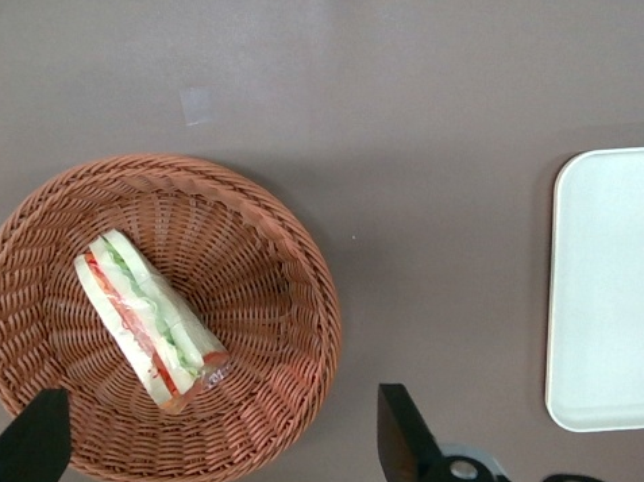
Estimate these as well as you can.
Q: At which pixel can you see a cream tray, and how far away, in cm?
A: (619, 289), 46 cm
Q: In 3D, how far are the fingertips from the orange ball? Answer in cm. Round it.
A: not in frame
